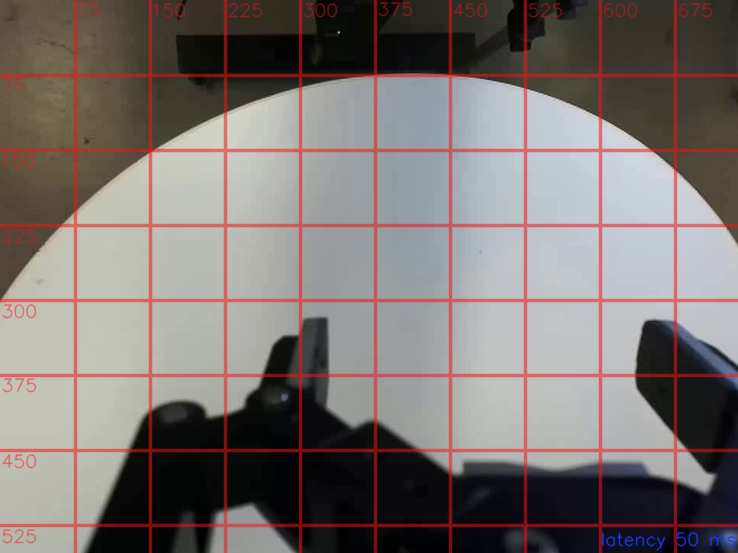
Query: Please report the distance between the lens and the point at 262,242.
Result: 53.6 centimetres
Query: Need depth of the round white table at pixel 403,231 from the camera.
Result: 55.6 centimetres
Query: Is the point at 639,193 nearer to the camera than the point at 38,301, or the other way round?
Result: the point at 38,301
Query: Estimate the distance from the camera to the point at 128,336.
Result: 52.5 centimetres
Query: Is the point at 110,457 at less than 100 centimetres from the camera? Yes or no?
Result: yes
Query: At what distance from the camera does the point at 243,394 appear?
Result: 54.8 centimetres
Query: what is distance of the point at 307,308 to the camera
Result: 54.8 centimetres
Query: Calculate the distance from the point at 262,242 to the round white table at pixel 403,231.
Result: 13.8 centimetres
